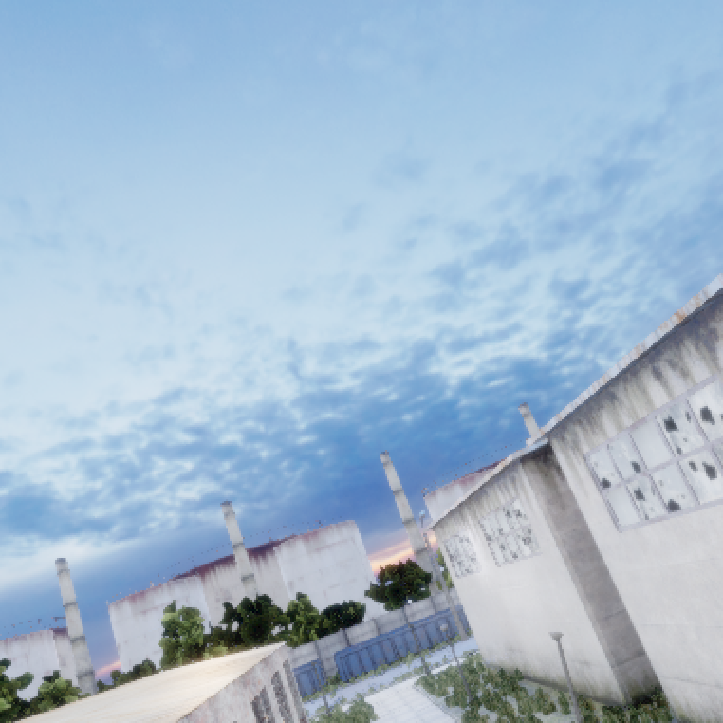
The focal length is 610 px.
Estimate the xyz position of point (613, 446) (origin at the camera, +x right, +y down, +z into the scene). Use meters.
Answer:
(7.09, 2.50, 16.74)

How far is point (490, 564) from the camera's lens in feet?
83.4

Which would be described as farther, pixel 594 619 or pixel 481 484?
pixel 481 484

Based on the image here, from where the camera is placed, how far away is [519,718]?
18.8 m

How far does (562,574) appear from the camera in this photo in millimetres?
18436

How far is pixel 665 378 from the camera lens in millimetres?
11506

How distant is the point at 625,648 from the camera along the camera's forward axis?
56.3 ft

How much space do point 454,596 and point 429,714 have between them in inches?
1256

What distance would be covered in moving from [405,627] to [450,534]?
85.9 ft

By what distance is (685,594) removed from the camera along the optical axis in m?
12.5

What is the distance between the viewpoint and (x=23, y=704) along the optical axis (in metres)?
54.6

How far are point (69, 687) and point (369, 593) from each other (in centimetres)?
2888

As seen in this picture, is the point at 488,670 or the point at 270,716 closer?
the point at 270,716

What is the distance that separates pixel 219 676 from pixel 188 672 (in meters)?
7.48

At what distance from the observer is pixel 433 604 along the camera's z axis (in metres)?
55.5

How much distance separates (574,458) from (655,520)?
3.02 m

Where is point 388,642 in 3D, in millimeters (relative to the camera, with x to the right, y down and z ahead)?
(2209, 23268, 47603)

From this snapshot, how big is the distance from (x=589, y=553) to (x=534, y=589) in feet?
12.6

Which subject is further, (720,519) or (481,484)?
(481,484)

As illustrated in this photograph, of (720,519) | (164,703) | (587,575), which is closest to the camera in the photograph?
(164,703)

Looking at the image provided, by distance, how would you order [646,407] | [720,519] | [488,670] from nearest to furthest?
[720,519]
[646,407]
[488,670]

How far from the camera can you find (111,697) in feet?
51.5

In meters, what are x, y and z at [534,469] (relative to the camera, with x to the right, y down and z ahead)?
(5.58, 3.60, 19.22)
